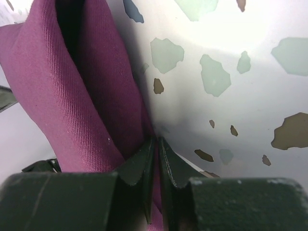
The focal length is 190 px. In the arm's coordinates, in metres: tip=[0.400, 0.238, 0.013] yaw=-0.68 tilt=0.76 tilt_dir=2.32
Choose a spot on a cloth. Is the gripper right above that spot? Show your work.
Cloth: at (53, 96)
Going straight down, the gripper lands at: (156, 141)
Gap right in the picture ~ -0.020 m
Gap up in the picture ~ 0.061 m
Picture right, in the arm's axes = (cos(yaw), sin(yaw)) = (cos(-0.68), sin(-0.68)) = (0.778, -0.629)
Picture up, in the arm's axes = (-sin(yaw), cos(yaw)) = (0.629, 0.778)
Move = gap right * picture right + gap up * picture up = -0.020 * (0.778, -0.629) + 0.061 * (0.629, 0.778) = (0.023, 0.060) m
Goal = tip + move = (0.400, 0.238) + (0.023, 0.060) = (0.423, 0.298) m
Length of the move = sqrt(0.023**2 + 0.060**2) = 0.064 m
Lined up (within 0.02 m)? 0.064 >= 0.02, so no
